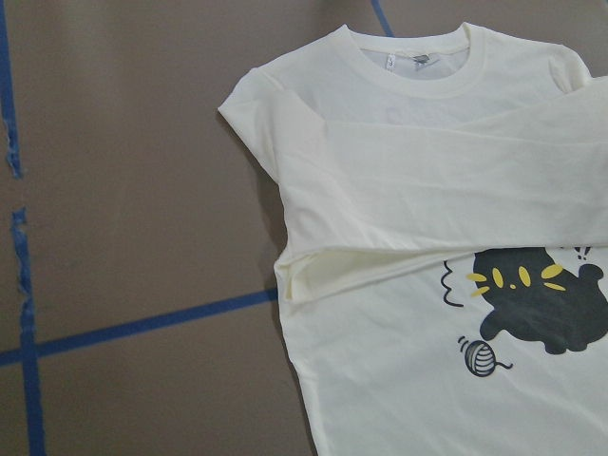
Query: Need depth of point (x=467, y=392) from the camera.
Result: 14 inches.
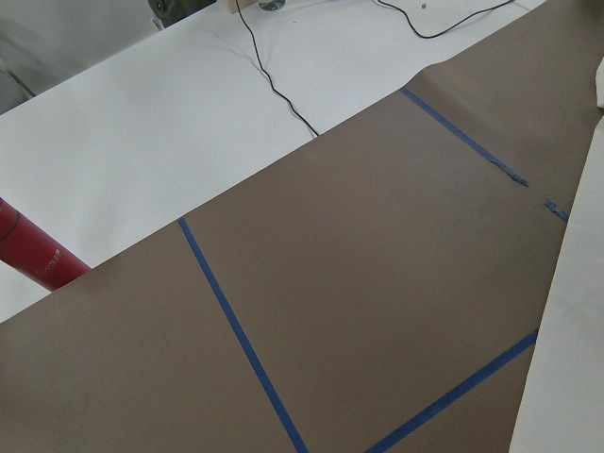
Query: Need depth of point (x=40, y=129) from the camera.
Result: 40 inches.
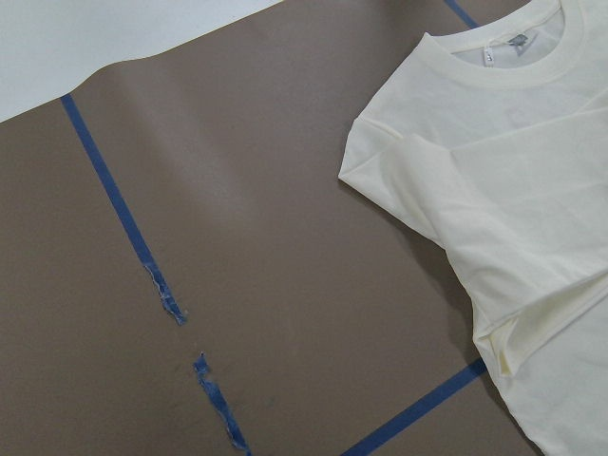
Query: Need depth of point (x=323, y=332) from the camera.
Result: 13 inches.
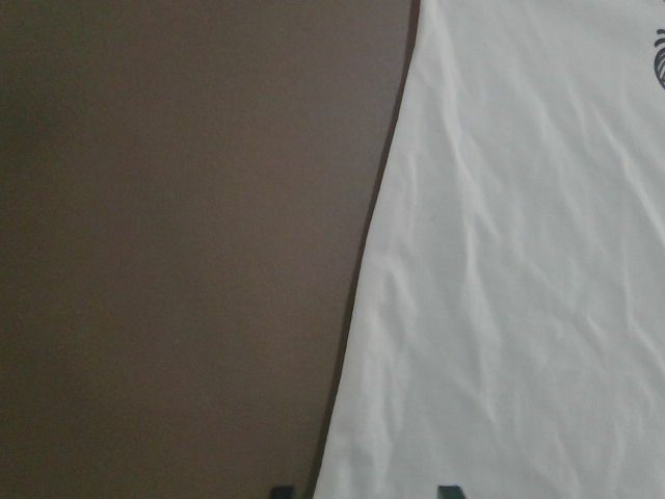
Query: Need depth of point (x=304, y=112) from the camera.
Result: 7 inches.
